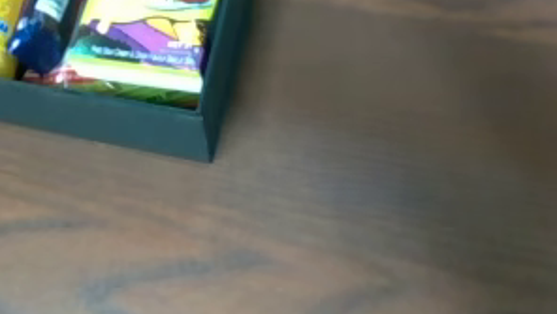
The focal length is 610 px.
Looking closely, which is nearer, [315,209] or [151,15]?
[151,15]

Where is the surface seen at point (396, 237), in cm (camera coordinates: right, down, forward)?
(7.0, 5.0, 38.5)

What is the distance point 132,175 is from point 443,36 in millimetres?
226

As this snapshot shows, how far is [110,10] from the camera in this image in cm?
34.2

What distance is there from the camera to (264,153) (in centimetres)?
39.7

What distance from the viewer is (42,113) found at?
361 mm

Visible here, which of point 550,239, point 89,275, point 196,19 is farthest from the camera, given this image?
point 550,239

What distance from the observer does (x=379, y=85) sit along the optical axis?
418 mm

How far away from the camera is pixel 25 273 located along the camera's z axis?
0.362 m

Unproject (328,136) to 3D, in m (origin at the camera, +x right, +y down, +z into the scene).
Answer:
(0.030, -0.013, 0.404)

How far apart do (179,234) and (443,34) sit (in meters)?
0.220

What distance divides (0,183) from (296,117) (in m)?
0.198

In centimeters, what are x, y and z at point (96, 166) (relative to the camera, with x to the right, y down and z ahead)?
(-11.9, 0.6, 38.7)

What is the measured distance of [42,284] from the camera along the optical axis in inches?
14.17

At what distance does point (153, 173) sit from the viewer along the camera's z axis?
0.388 metres

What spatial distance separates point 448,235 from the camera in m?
0.387

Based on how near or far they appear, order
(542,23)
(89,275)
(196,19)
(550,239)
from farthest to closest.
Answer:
1. (542,23)
2. (550,239)
3. (89,275)
4. (196,19)

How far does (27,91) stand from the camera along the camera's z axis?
33.2 centimetres

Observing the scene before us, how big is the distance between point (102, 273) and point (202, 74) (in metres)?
0.138

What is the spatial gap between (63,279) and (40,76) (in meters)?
0.129

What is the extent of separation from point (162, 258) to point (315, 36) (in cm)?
18.1

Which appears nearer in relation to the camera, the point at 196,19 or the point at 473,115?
the point at 196,19

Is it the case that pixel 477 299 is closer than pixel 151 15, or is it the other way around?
pixel 151 15
